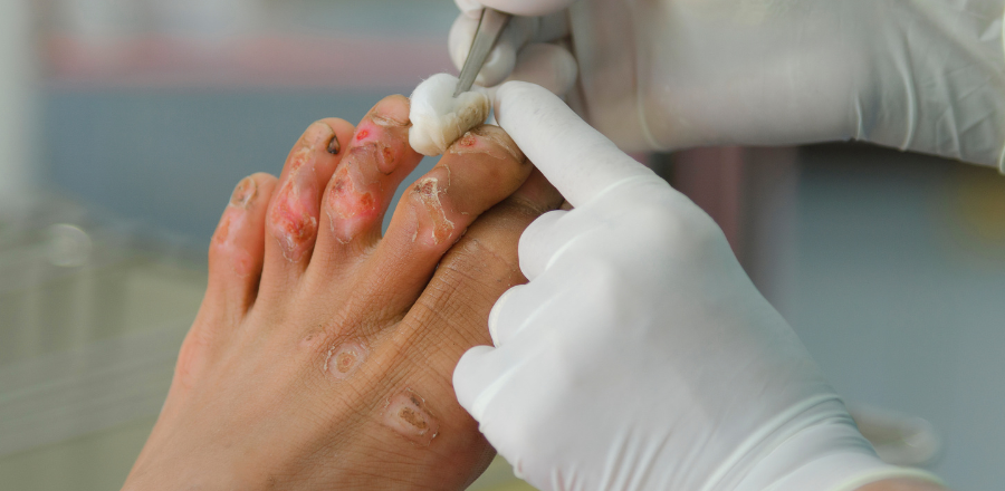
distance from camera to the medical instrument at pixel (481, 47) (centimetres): 25.0
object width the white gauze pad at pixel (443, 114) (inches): 1.0
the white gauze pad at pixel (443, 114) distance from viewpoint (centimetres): 23.0
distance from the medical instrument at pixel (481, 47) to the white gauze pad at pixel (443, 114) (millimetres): 32
